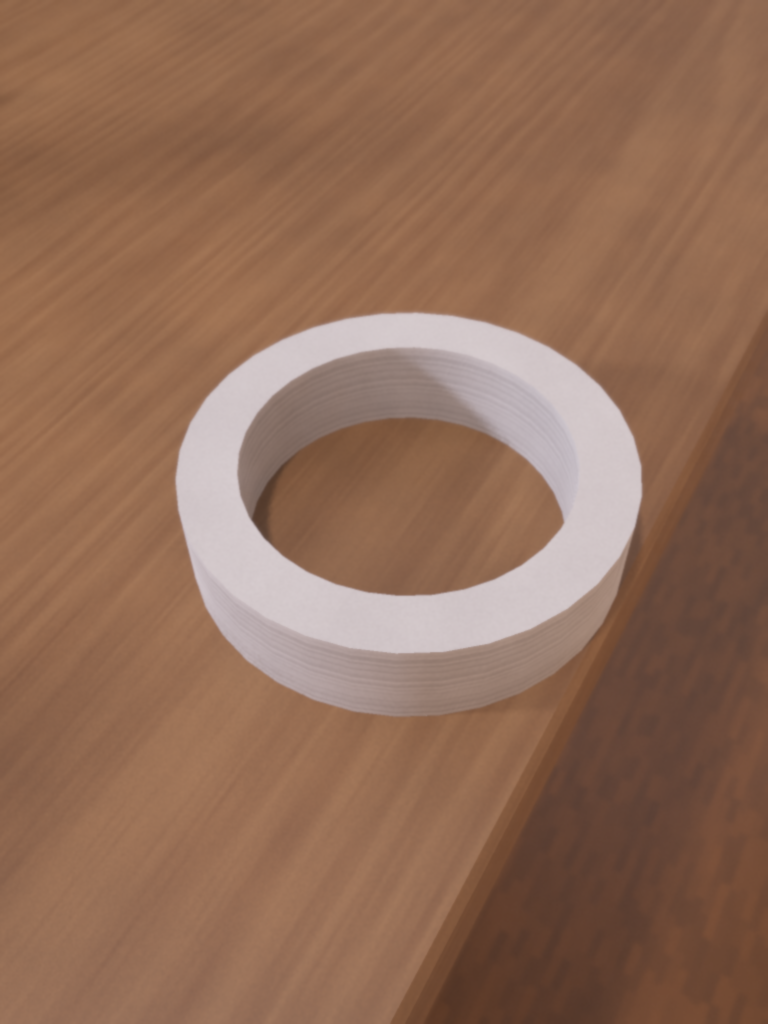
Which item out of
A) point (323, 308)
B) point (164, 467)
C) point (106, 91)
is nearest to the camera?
point (164, 467)

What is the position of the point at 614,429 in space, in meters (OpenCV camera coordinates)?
(0.052, -0.019, 0.232)

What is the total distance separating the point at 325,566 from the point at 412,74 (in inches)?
9.52

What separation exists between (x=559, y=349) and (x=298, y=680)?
0.425 ft

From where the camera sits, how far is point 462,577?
235 mm

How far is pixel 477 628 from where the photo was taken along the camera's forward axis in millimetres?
197

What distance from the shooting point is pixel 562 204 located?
1.098ft

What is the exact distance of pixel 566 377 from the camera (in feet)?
0.800

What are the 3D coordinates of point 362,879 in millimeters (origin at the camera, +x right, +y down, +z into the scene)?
(-4, 68, 189)

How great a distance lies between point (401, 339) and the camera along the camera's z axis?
254mm

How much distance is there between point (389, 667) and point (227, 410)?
0.077 m

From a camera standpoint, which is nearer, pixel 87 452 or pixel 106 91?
pixel 87 452

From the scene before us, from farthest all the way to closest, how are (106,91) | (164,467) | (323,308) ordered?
(106,91) → (323,308) → (164,467)

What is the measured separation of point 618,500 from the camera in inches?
8.58

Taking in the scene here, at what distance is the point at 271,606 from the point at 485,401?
0.088m

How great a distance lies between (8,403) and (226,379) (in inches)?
2.79

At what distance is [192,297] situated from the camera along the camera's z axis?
0.305 m

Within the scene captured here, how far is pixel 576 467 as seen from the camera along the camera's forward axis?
0.229 m

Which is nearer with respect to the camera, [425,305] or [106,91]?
[425,305]

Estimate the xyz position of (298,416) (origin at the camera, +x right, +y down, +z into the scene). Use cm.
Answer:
(-2.1, -2.4, 25.4)

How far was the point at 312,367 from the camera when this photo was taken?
0.247m

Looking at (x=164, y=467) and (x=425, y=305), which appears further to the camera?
(x=425, y=305)
